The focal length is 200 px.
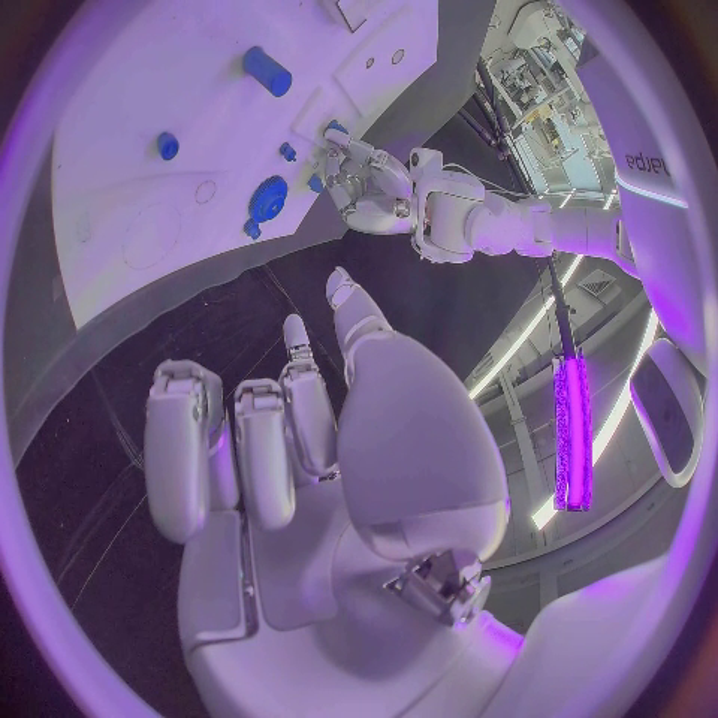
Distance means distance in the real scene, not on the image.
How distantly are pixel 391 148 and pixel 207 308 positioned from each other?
0.700 metres

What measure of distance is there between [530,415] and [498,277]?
191.2 cm

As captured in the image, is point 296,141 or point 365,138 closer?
point 296,141

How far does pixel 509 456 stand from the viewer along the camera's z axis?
2032 mm

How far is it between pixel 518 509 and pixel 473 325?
242.4cm

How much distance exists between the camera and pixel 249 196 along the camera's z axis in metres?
0.206

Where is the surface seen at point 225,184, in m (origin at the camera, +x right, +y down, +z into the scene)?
(-0.136, -0.148, 0.159)

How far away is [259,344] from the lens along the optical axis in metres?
0.789

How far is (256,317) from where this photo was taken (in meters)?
0.767

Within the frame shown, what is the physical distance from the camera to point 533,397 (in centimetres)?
202.6

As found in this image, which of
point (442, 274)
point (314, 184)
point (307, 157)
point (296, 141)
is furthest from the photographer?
point (442, 274)

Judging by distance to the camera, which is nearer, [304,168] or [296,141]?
[296,141]

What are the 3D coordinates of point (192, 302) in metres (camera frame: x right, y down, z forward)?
(-0.544, -0.151, 0.547)

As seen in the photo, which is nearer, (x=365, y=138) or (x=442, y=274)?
(x=365, y=138)

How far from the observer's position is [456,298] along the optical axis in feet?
3.588

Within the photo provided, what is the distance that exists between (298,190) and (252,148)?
14.8cm

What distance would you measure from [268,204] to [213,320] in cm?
56.0

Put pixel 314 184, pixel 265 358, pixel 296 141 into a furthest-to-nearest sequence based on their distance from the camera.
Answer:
pixel 265 358 → pixel 314 184 → pixel 296 141

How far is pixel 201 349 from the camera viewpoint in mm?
604

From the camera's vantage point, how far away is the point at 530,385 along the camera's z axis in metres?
2.085

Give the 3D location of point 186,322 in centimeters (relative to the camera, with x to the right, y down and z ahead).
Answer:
(-56.6, -9.8, 54.4)

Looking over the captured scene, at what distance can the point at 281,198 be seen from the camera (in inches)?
9.34

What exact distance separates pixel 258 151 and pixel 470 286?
1252 millimetres
